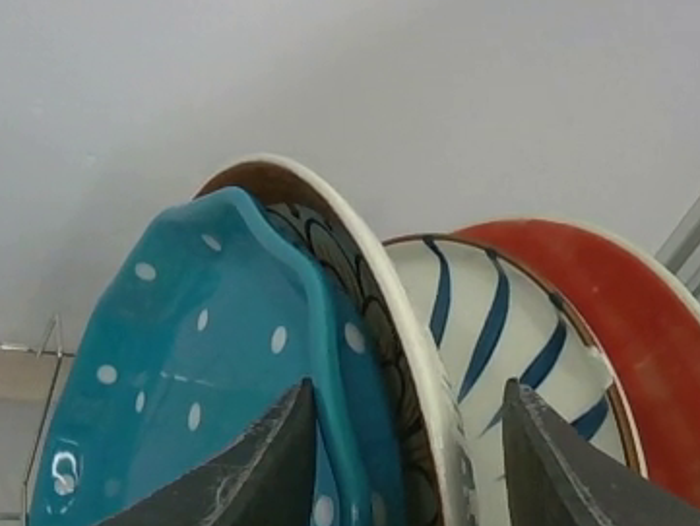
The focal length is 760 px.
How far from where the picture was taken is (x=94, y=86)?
270mm

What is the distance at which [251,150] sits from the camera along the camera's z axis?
30.5 cm

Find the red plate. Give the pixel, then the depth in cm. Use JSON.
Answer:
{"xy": [656, 373], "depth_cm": 22.3}

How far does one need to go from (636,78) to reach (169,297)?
9.58 inches

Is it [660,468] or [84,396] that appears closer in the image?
[660,468]

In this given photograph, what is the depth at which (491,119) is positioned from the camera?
0.335 m

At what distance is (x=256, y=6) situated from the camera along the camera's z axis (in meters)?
0.273

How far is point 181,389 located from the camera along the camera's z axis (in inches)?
8.92

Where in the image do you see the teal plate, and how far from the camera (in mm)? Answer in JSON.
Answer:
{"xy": [171, 393], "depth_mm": 232}

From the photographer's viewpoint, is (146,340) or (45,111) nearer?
(146,340)

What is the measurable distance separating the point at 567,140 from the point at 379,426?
254 mm

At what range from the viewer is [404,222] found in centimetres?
35.3

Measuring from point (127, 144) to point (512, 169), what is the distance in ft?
0.565

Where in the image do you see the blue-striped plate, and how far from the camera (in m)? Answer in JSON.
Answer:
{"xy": [481, 334], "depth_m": 0.247}

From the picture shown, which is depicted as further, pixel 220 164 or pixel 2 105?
pixel 220 164

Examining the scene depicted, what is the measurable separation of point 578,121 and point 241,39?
0.165 m

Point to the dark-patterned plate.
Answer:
[355, 266]

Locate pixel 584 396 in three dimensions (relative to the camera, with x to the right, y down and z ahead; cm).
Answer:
(6.6, 3.8, 20.7)

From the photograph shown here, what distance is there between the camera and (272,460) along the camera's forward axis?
10.6 centimetres

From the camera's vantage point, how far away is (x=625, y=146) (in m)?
0.373

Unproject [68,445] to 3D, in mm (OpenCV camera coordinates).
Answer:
(-89, 58, 247)
